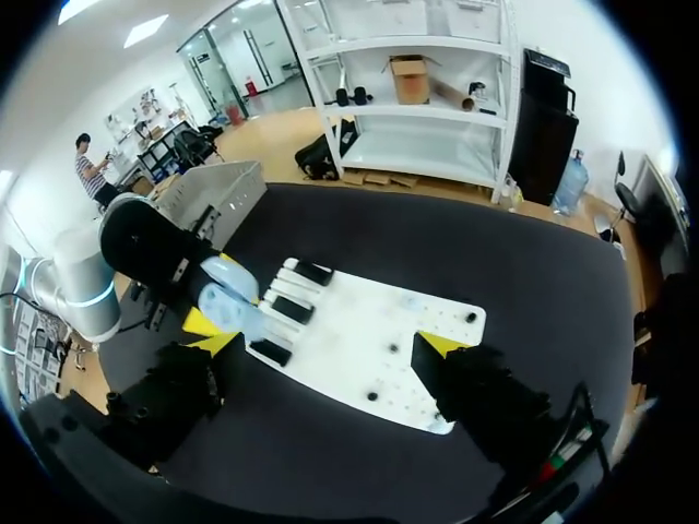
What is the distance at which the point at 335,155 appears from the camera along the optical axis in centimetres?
156.4

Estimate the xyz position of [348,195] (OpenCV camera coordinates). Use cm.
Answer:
(2.5, -11.1, 42.8)

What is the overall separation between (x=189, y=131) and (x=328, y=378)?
2.93 meters

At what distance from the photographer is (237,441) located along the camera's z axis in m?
0.21

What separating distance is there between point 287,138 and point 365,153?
1392mm

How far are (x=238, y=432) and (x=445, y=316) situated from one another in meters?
0.31

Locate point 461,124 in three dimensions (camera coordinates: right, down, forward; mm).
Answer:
(952, -986, 1362)

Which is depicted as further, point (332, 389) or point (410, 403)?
point (332, 389)

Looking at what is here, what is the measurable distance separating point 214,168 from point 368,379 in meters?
0.62

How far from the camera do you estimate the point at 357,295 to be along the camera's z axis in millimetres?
298

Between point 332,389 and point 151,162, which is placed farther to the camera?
point 151,162

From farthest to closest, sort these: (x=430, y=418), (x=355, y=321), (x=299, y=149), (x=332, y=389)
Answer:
(x=299, y=149) → (x=355, y=321) → (x=332, y=389) → (x=430, y=418)

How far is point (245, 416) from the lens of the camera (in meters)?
0.23

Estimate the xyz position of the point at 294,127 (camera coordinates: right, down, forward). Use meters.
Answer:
(-0.552, -1.697, 2.707)

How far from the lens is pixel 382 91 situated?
1.29 metres

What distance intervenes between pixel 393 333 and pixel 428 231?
0.17 m

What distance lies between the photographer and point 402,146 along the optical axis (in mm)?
1536

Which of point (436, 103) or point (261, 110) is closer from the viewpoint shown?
point (436, 103)

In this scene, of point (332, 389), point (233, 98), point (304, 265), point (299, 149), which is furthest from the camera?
point (233, 98)

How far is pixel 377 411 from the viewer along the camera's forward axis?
208mm

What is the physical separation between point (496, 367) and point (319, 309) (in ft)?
0.84

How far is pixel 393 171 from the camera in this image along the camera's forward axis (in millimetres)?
1546

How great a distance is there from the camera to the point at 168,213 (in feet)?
1.78
